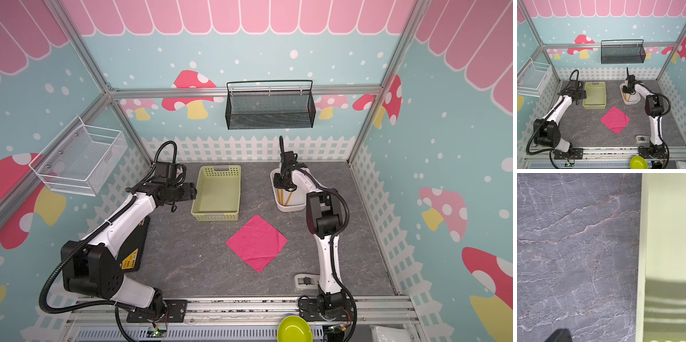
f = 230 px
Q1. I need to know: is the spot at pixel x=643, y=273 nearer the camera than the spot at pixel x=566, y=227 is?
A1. Yes

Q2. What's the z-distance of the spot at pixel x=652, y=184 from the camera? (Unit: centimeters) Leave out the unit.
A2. 26

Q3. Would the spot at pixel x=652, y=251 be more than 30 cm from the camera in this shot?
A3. No

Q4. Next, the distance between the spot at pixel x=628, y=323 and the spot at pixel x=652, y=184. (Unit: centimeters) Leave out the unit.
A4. 15

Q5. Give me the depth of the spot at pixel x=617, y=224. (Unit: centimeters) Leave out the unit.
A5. 27

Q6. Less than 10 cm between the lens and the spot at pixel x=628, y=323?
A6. No

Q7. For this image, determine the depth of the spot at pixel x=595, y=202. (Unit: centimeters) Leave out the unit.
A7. 27

